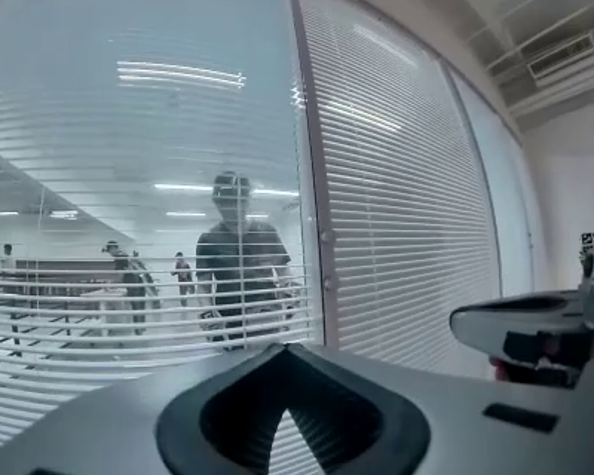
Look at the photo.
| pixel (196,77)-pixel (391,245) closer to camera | pixel (196,77) |
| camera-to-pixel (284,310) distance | 16.4in |
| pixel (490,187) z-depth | 40.1in |
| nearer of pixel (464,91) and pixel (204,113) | pixel (204,113) |
